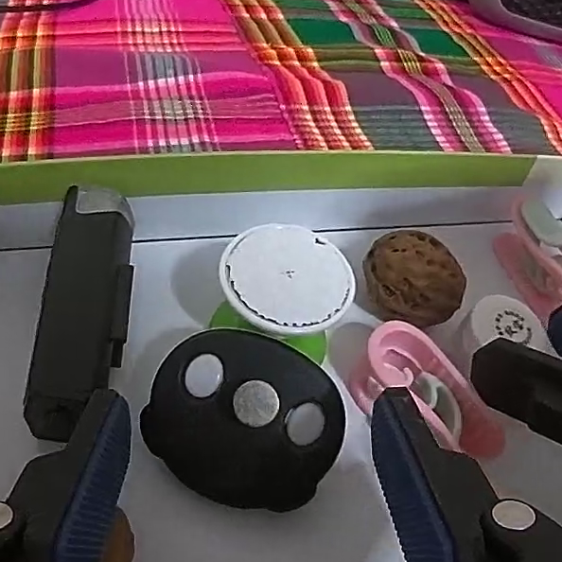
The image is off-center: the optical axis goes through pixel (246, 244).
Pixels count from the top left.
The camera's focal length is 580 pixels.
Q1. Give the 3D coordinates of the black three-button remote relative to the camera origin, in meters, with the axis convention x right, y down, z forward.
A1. (-0.001, 0.039, 0.126)

